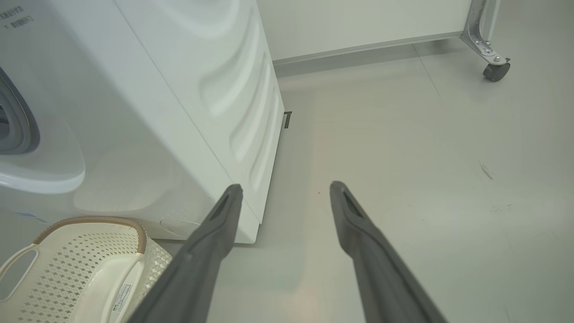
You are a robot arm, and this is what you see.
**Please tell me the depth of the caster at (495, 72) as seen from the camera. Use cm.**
It's 57.0 centimetres away.

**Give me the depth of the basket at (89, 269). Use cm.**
It's 46.7 centimetres away.

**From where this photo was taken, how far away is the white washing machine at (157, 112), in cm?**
Maybe 21.2 centimetres.

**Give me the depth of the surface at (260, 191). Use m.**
It's 0.459 metres away.

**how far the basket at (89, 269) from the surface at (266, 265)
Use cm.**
It comes to 40.6 centimetres.

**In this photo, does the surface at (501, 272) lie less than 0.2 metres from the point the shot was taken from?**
No.

